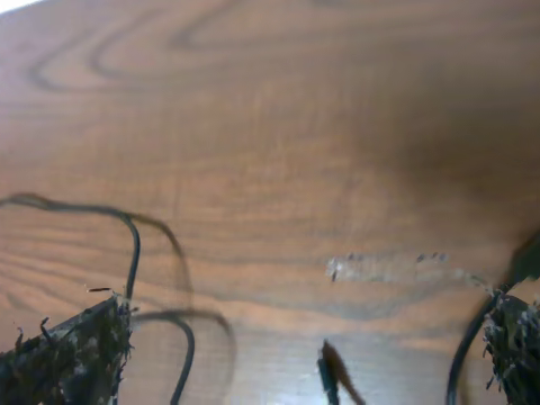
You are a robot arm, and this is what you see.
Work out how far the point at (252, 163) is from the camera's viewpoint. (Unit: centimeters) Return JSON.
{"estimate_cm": 27.7}
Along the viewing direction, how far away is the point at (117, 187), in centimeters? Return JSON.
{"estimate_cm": 33.0}
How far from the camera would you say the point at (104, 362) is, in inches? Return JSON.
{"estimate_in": 3.6}
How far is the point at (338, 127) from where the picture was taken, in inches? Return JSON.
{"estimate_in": 10.0}
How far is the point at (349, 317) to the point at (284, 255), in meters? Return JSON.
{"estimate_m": 0.059}
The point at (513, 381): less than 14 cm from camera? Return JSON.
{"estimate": true}
